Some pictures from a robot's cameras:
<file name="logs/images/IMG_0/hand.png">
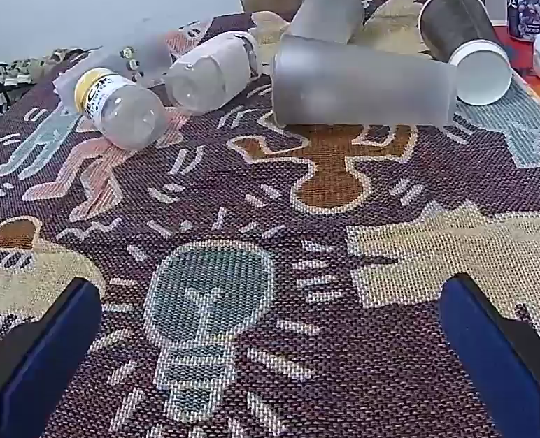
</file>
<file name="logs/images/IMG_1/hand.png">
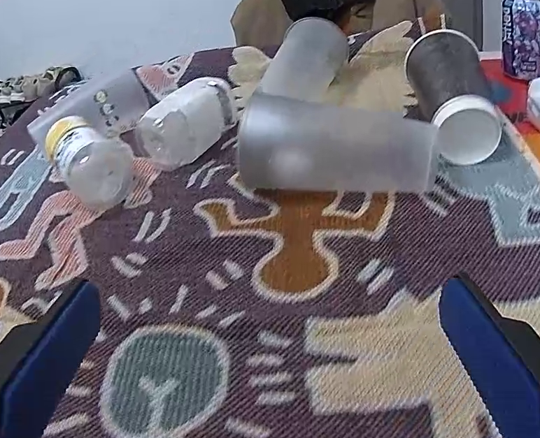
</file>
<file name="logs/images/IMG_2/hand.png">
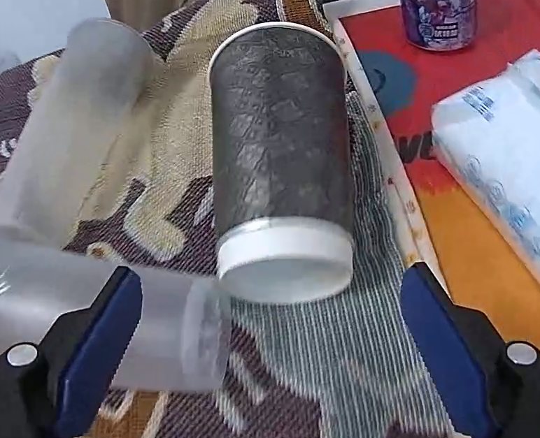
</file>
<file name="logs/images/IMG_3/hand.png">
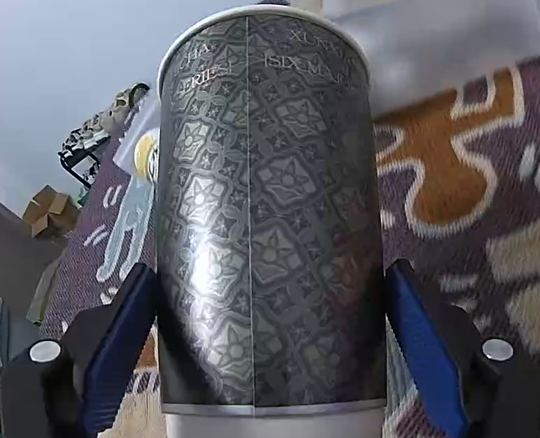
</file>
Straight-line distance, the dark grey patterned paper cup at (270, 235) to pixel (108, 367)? 4.7cm
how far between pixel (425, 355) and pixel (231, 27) 10.0cm
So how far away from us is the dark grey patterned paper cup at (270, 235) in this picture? 9.9cm
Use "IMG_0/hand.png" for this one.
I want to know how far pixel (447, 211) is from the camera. 26.9cm
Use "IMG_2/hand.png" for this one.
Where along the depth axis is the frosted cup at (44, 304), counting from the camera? 17.6cm
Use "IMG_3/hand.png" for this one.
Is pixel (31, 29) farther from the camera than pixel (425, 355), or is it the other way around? Pixel (31, 29)
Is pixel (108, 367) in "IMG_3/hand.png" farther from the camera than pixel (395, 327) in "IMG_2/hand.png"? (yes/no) No
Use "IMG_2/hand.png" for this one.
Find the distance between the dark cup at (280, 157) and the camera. 18.9cm
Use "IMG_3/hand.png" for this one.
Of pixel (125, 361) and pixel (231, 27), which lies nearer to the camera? Pixel (125, 361)
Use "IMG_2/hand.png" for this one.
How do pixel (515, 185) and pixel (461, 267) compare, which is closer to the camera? Pixel (515, 185)
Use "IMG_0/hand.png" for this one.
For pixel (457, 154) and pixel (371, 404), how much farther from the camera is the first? 13.0cm
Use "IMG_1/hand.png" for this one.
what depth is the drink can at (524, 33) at 42.5cm
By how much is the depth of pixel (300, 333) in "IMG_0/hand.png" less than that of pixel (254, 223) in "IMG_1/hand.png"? 11.7cm
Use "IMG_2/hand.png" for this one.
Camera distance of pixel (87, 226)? 28.9cm
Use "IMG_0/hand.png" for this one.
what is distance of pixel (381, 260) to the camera 24.9cm
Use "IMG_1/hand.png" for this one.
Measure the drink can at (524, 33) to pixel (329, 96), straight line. 26.7cm
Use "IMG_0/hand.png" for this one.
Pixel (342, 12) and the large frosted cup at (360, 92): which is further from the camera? Pixel (342, 12)
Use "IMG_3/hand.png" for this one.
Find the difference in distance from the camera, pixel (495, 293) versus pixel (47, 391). 11.9cm
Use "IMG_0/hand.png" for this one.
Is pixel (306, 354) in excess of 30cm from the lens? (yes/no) No
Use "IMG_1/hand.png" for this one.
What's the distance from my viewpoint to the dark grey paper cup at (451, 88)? 33.6cm
